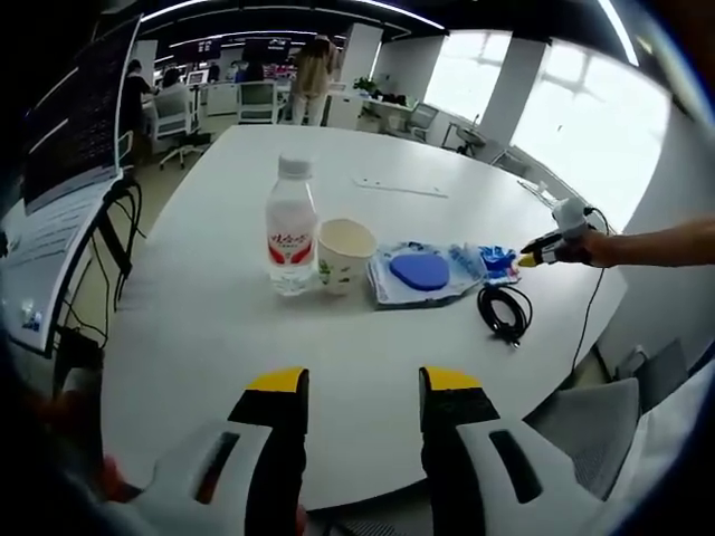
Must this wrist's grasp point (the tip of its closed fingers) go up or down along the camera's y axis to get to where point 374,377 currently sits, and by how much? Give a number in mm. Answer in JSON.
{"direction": "down", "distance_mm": 73}

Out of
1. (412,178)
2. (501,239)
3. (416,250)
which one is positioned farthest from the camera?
(412,178)

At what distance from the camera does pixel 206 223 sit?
1.138 ft

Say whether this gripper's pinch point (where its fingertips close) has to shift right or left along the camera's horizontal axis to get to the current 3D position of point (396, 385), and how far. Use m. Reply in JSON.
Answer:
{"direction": "right", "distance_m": 0.038}

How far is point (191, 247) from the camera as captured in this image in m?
0.303

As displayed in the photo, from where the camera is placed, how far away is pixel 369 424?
0.666ft

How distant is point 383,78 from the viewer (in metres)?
4.464

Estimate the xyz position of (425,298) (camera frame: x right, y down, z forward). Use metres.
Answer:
(0.087, 0.046, 0.328)

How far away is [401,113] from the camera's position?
117.94 inches

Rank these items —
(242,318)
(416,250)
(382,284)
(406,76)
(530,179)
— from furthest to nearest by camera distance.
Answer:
(406,76), (530,179), (416,250), (382,284), (242,318)

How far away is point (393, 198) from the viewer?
21.63 inches

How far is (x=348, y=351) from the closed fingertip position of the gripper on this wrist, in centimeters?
14.4

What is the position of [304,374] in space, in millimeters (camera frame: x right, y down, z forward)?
(-29, 52, 103)

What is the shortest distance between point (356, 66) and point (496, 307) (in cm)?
617.6

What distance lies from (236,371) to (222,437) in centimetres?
19.1

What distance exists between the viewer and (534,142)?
6.356 ft

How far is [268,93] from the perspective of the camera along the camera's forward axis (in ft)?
6.031

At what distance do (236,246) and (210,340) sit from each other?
0.160 m

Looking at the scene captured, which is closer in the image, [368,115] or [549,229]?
[549,229]

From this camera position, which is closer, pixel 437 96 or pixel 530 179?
pixel 530 179

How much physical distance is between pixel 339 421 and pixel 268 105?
109.18 inches

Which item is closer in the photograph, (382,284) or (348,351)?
(348,351)

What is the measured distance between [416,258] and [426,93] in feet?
15.655

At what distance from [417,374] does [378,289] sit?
0.125 metres

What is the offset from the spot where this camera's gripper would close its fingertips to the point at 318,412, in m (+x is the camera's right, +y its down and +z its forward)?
(-0.043, 0.096, 0.078)

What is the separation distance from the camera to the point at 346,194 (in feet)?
1.663

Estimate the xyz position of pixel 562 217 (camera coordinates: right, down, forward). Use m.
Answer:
(0.368, -0.092, 0.317)
